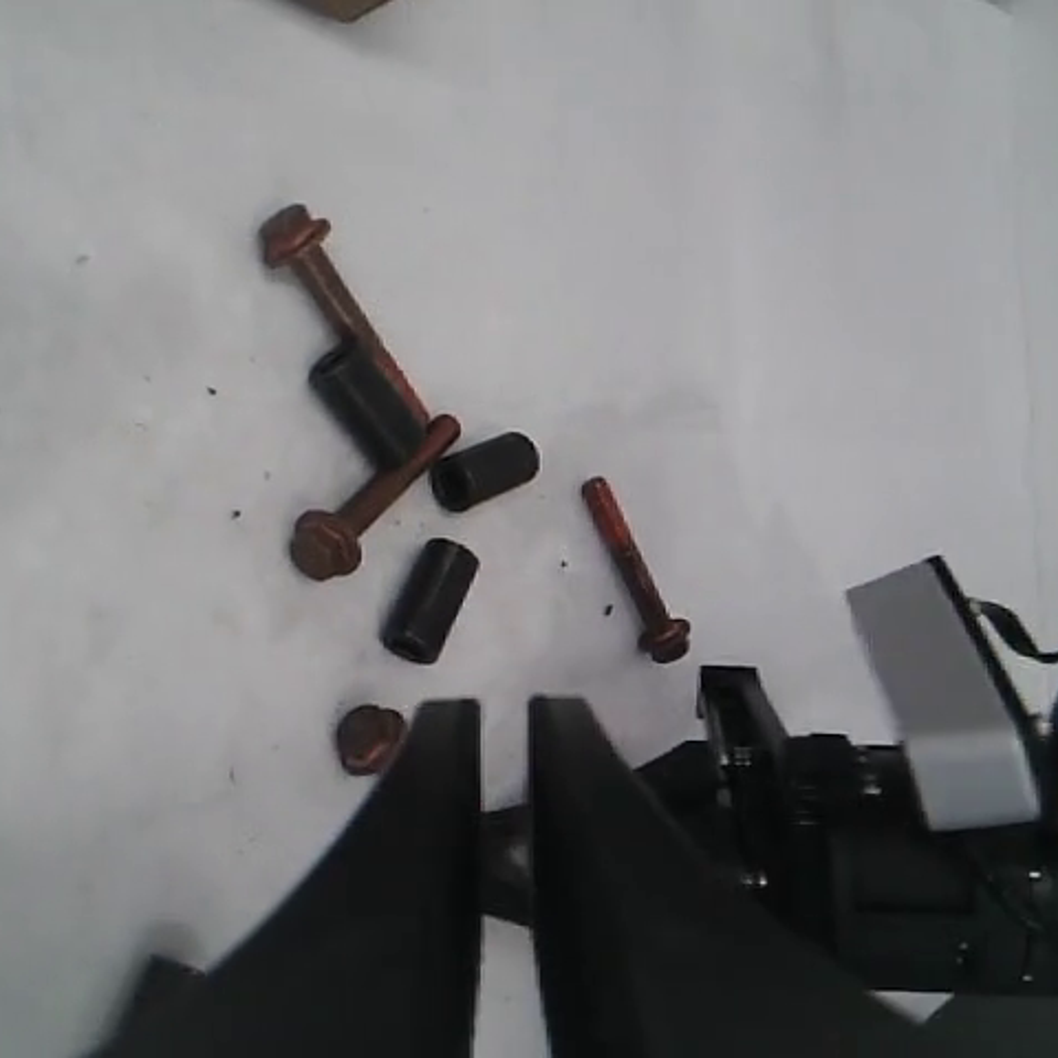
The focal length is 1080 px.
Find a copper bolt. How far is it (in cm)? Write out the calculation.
Pixel: (371, 732)
Endpoints: (371, 706), (371, 774)
Span in the image = 774 - 706 = 68 px
Physical span ~ 1.8 cm
Depth = focal length * physical span / span in the image = 1080 * 1.8 / 68 = 28.6 cm
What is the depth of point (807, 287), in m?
0.530
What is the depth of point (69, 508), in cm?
24.8
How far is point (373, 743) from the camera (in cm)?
28.8
